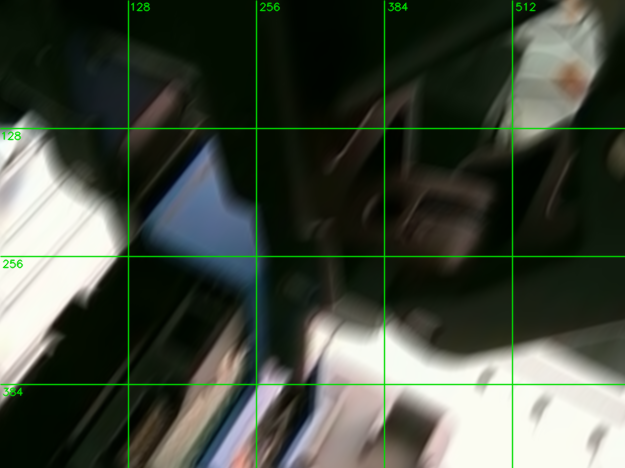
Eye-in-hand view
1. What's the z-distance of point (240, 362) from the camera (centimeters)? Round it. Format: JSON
{"answer_cm": 15}
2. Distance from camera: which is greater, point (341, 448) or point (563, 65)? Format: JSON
{"answer": "point (563, 65)"}
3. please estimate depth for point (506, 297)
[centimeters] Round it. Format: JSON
{"answer_cm": 10}
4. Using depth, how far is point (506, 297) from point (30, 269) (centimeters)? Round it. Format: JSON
{"answer_cm": 50}
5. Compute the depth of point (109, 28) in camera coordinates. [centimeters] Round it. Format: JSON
{"answer_cm": 9}
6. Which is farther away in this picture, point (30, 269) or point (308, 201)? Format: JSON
{"answer": "point (30, 269)"}
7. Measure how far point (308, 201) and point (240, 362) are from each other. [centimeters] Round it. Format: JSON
{"answer_cm": 6}
